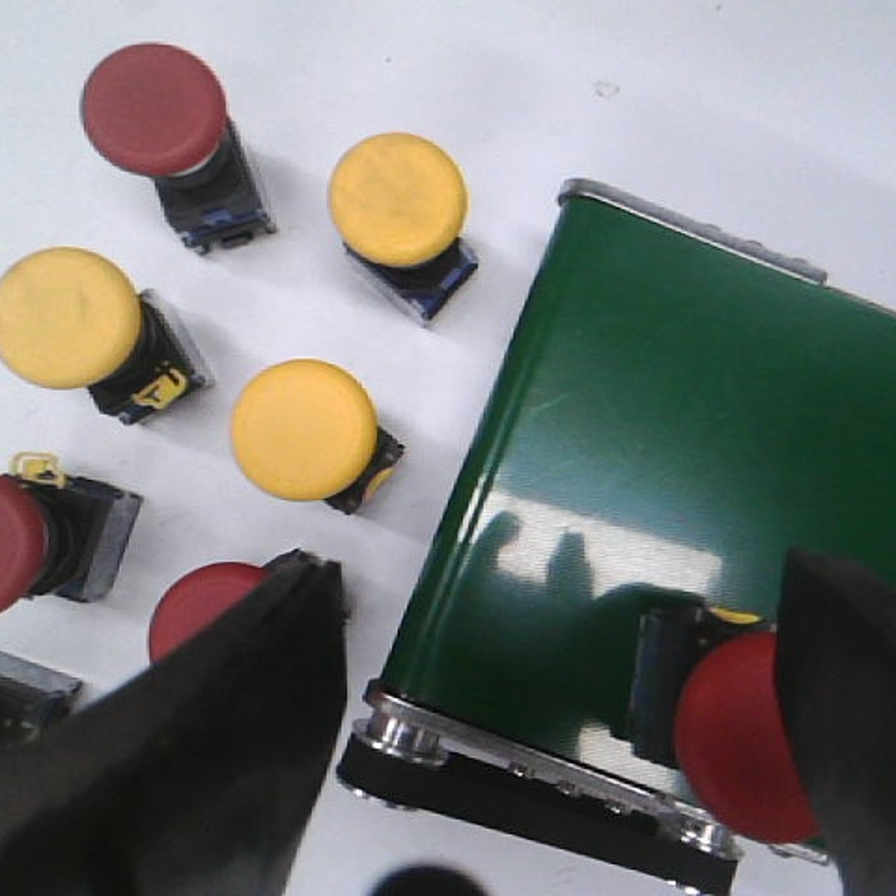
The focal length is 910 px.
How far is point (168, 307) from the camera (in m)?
0.314
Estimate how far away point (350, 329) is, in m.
0.325
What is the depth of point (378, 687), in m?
0.245
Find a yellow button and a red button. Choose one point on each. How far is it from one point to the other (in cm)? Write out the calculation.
Yellow button: at (396, 195), depth ≈ 25.5 cm
Red button: at (155, 107), depth ≈ 25.3 cm
Offset in the image plane ≈ 6.9 cm
Depth offset = 25.5 - 25.3 = 0.2 cm
Distance = √(offset in the image plane² + depth offset²) = √(6.9² + 0.2²) = 6.9 cm
